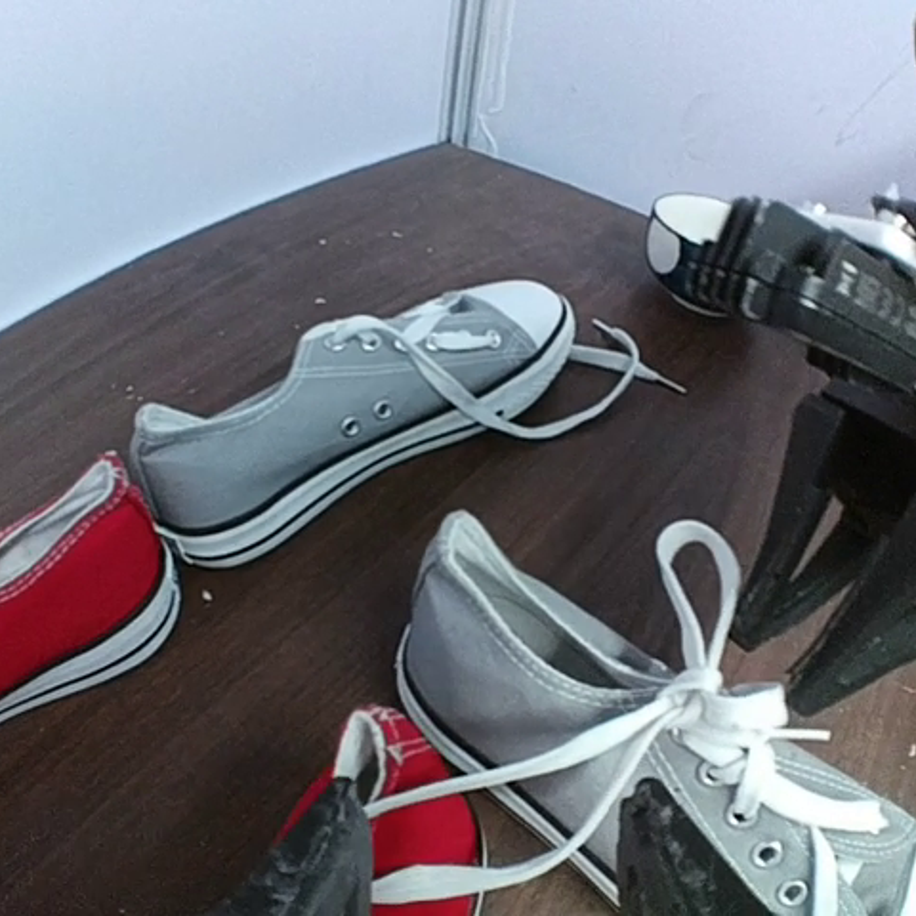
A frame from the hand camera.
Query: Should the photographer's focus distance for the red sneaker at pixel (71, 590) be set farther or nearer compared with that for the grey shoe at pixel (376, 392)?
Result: Nearer.
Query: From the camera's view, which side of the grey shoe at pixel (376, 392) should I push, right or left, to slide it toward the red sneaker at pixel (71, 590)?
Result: Right.
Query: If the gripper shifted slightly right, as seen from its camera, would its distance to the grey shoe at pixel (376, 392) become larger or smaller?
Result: Larger.
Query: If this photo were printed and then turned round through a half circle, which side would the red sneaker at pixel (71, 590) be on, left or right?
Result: Right.
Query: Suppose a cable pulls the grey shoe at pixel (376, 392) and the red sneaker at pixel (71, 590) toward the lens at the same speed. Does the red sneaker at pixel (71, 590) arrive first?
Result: Yes.
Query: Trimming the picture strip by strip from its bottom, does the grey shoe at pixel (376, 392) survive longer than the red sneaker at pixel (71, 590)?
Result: Yes.
